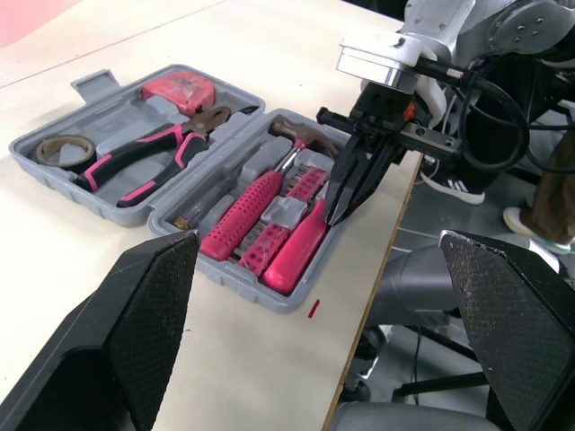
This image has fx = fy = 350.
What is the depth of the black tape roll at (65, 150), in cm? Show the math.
Actual size ≈ 4.4 cm
Opposite edges: (38, 144), (95, 158)
Size in pixels = √((95 - 38)² + (158 - 144)²) = 59 px
Depth = focal length × actual size / size in pixels = 350 × 4.4 / 59 = 26.1 cm
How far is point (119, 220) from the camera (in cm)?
24.4
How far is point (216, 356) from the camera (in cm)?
20.3
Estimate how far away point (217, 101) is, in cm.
36.8
